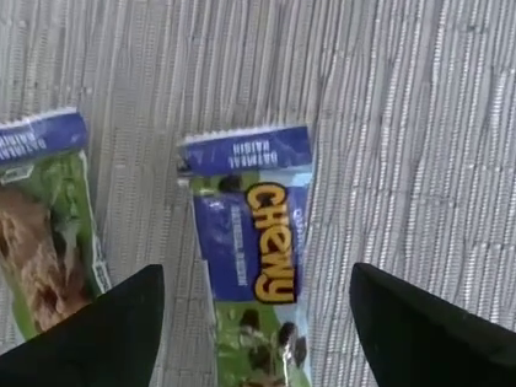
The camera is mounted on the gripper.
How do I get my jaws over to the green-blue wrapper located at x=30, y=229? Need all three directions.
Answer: 2.7 inches to the left, 0.3 inches up, 0.5 inches forward
